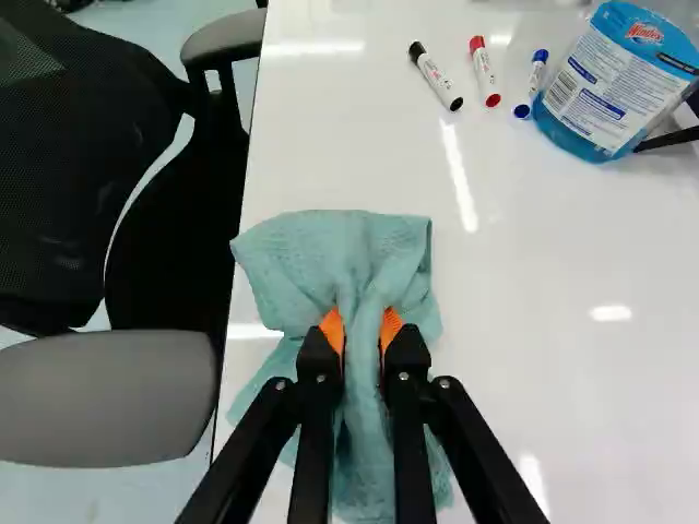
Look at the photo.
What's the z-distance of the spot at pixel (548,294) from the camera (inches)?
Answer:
Somewhere near 8.7 inches.
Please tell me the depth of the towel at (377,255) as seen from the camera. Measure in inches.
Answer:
Maybe 6.5 inches.
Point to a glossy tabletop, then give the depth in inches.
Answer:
(536,317), 8.5 inches
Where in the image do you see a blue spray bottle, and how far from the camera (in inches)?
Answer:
(618,83), 8.3 inches
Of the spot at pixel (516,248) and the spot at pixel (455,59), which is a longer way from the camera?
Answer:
The more distant is the spot at pixel (455,59).
